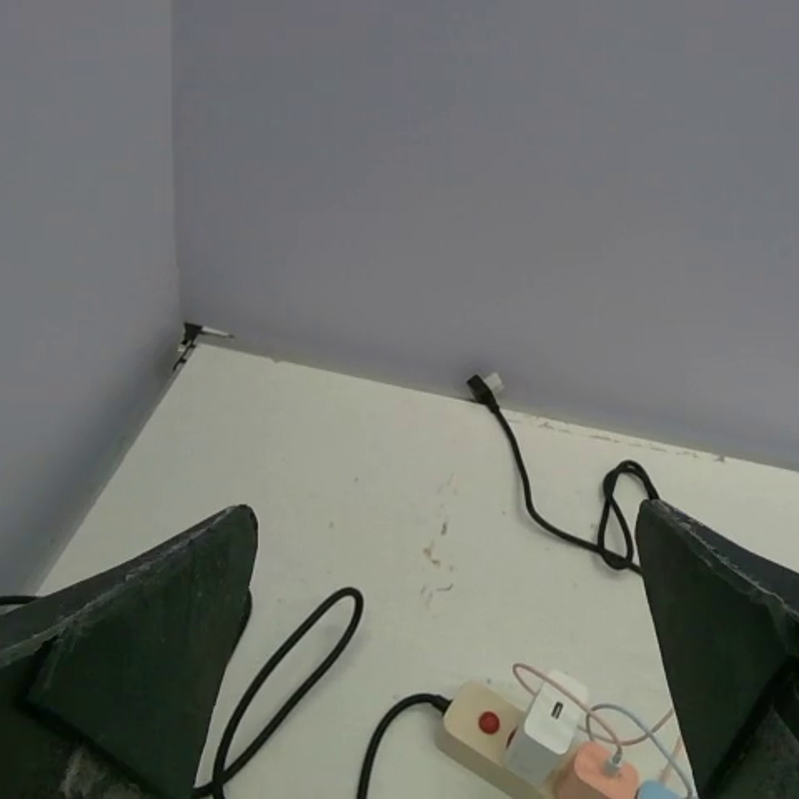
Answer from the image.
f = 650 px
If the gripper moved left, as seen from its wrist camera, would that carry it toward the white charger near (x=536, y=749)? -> no
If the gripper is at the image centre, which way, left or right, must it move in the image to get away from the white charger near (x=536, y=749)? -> left
